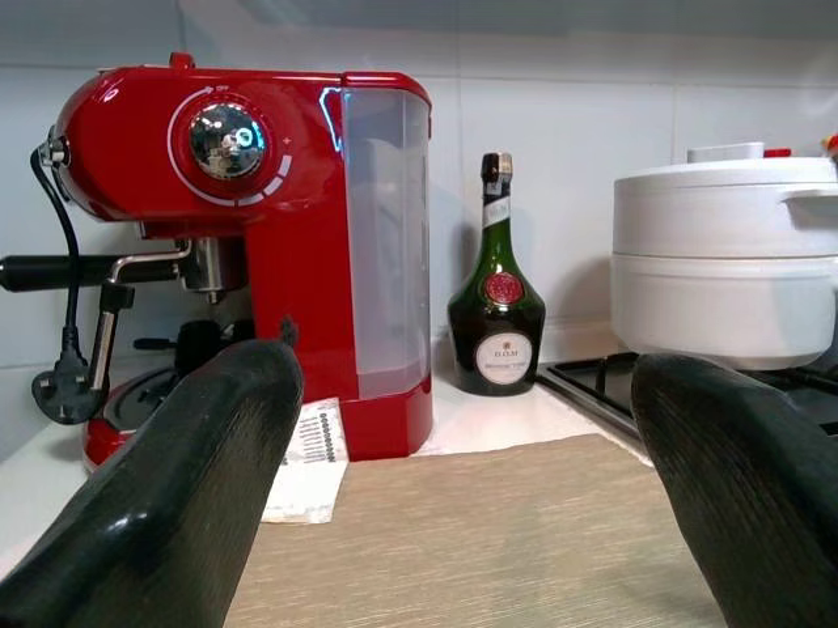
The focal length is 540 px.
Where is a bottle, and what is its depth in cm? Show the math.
Position in the image: (495, 313)
Opposite edges: (496, 153), (496, 395)
Size in pixels = 395 − 153 = 242 px
True size ≈ 24.0 cm
Distance = focal length × true size / size in pixels = 540 × 24.0 / 242 = 53.6 cm
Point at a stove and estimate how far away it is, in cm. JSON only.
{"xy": [597, 385], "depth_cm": 50.9}
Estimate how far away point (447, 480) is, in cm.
36.5
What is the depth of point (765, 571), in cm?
6.5
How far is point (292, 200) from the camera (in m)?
0.35
